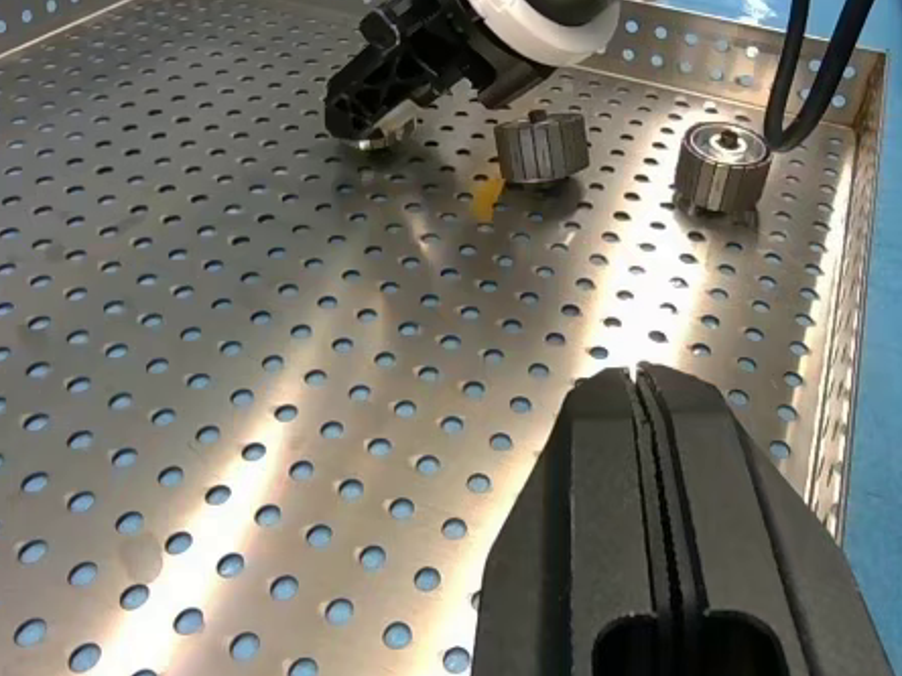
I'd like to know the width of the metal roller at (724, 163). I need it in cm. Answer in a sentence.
The metal roller at (724, 163) is approximately 3.2cm in width.

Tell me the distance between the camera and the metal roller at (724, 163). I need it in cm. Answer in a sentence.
Relative to the camera, the metal roller at (724, 163) sits at a depth of 28.9cm.

